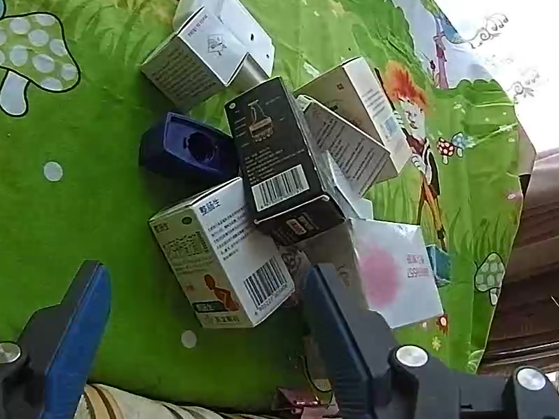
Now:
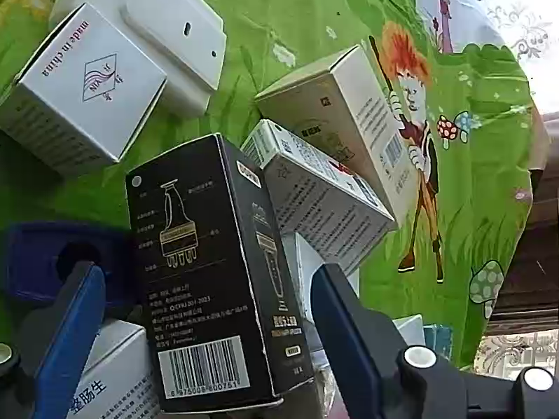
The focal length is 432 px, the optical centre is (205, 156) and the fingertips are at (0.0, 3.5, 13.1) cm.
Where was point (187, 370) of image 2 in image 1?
[270, 191]
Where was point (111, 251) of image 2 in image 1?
[218, 143]
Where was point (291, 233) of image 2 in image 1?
[325, 152]
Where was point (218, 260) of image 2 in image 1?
[286, 131]
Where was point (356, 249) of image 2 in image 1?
[366, 173]
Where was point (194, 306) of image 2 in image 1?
[273, 156]
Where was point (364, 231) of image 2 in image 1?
[371, 159]
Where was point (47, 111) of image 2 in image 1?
[188, 54]
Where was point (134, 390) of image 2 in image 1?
[236, 213]
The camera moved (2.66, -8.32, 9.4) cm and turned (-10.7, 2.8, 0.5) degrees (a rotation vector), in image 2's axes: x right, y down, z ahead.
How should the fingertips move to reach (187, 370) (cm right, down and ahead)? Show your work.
Match in image 1: (270, 191)
Lens distortion: significant, but it mostly cancels in the depth
Without the rotation = (270, 191) rotated by (10.7, -2.8, -0.5) degrees = (249, 110)
Parallax in y = 110 - 370 = -260 px
Pixels from centre = 110 - 156 = -46 px
Depth = (focal length * move down - pixels from centre * move ahead) / parallax = (432 * (-8.32) - (-46) * 9.4) / (-260) = (-3594.24 - (-432.4)) / (-260) = -3161.84 / (-260) = 12.2 cm
Right of the camera ~ -0.5 cm
Down from the camera ~ 6.6 cm
Offset = (right, down, depth) - fingertips = (-0.5, 6.6, 12.2) - (0.0, 3.5, 13.1) = (-0.5, 3.1, -0.9) cm
If I closed now, would that point be between the fingertips? no
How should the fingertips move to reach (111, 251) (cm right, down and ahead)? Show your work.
Match in image 1: (218, 143)
Lens distortion: small
Without the rotation = (218, 143) rotated by (10.7, -2.8, -0.5) degrees = (196, 61)
Parallax in y = 61 - 251 = -190 px
Pixels from centre = 61 - 156 = -95 px
Depth = (focal length * move down - pixels from centre * move ahead) / parallax = (432 * (-8.32) - (-95) * 9.4) / (-190) = (-3594.24 - (-893)) / (-190) = -2701.24 / (-190) = 14.2 cm
Right of the camera ~ -3.2 cm
Down from the camera ~ 3.3 cm
Offset = (right, down, depth) - fingertips = (-3.2, 3.3, 14.2) - (0.0, 3.5, 13.1) = (-3.2, -0.2, 1.1) cm
If I closed now, would that point be between the fingertips? maybe
